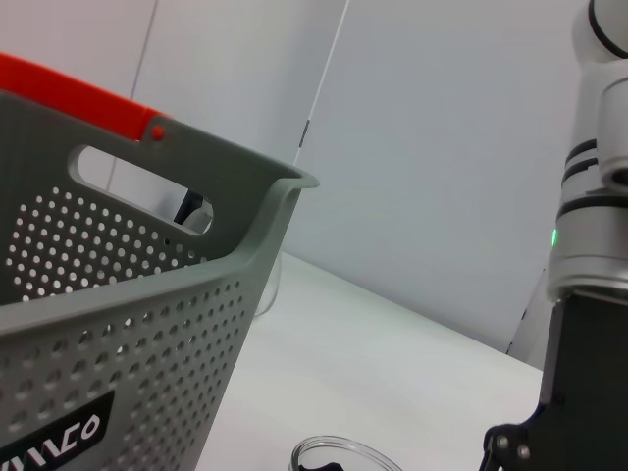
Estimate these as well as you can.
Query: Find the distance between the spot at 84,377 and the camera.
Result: around 19.2cm
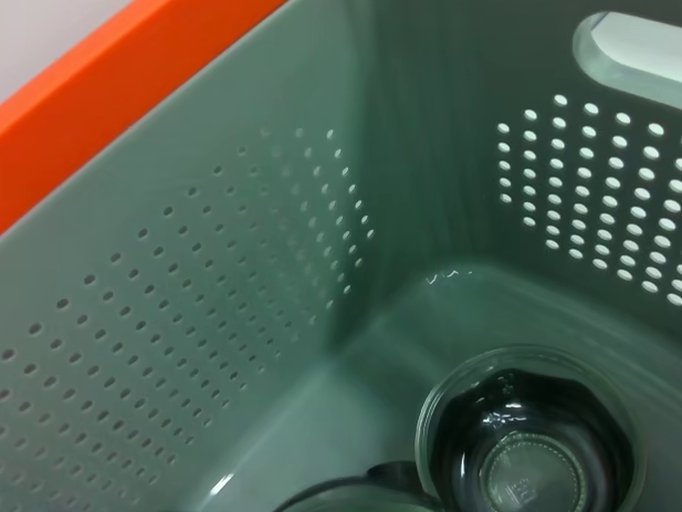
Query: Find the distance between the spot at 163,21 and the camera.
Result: around 17.2cm
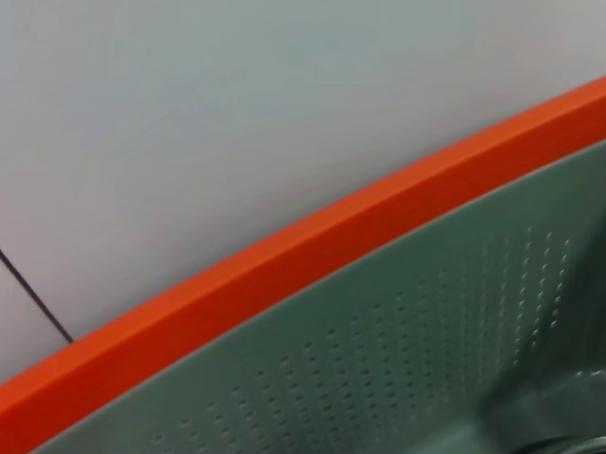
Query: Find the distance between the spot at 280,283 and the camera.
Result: around 20.0cm
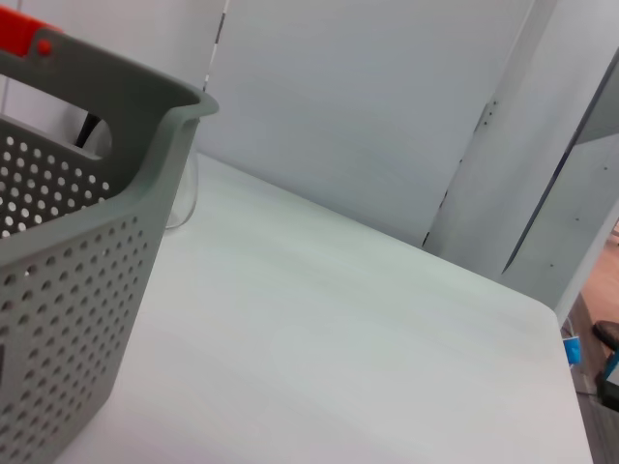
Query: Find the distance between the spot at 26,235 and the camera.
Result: around 19.2cm
